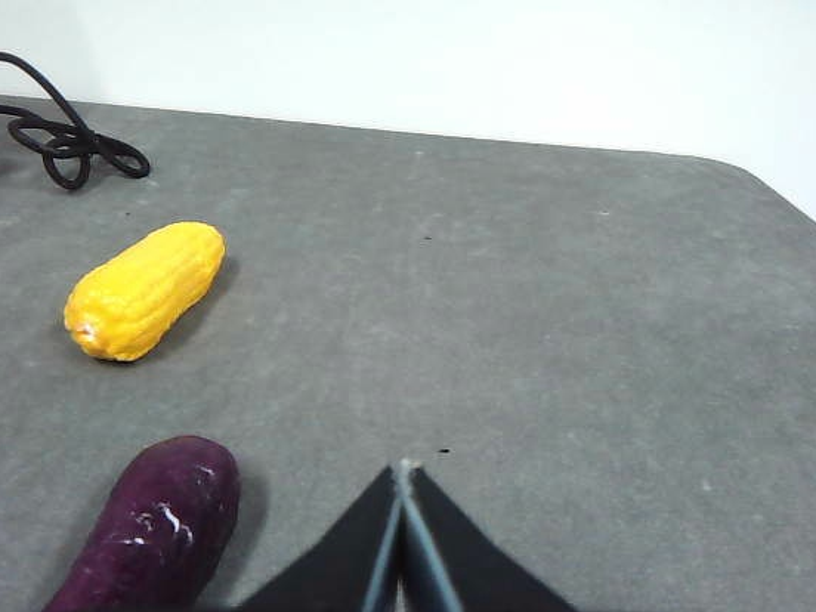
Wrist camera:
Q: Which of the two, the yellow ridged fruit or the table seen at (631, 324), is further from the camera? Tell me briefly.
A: It would be the table.
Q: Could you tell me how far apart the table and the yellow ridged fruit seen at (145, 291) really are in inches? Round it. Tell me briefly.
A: Approximately 12in.
